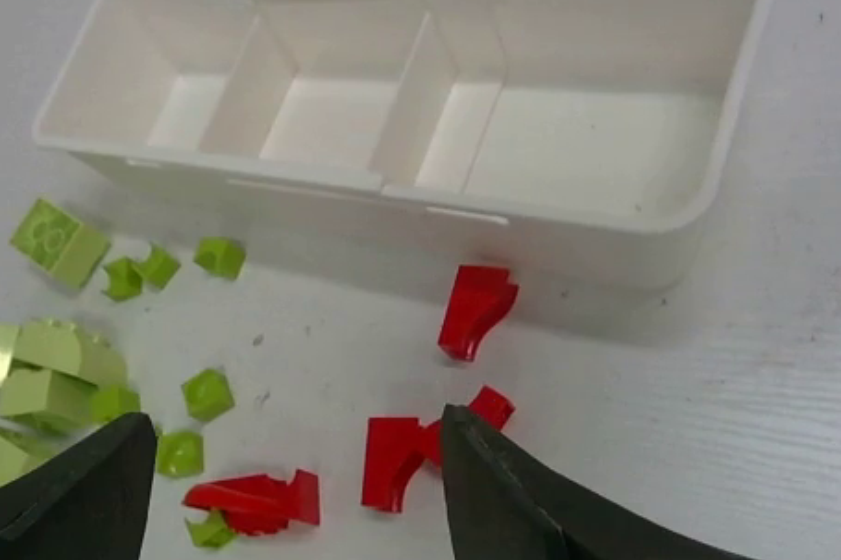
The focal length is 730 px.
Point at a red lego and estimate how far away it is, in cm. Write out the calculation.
Pixel: (485, 292)
Edges: (464, 359), (492, 267)
Apparent size = sqrt((492 - 464)**2 + (359 - 267)**2) = 96 px
Physical size ~ 3.4 cm
Depth = focal length * physical size / apparent size = 730 * 3.4 / 96 = 25.9 cm
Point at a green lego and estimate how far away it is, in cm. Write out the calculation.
Pixel: (56, 241)
Edges: (42, 268), (75, 219)
Apparent size = sqrt((75 - 42)**2 + (268 - 219)**2) = 59 px
Physical size ~ 3.0 cm
Depth = focal length * physical size / apparent size = 730 * 3.0 / 59 = 37.1 cm
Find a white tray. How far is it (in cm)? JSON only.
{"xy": [516, 108], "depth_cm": 29.5}
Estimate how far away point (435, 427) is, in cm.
25.5
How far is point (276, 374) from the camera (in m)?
0.31
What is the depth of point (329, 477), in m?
0.28
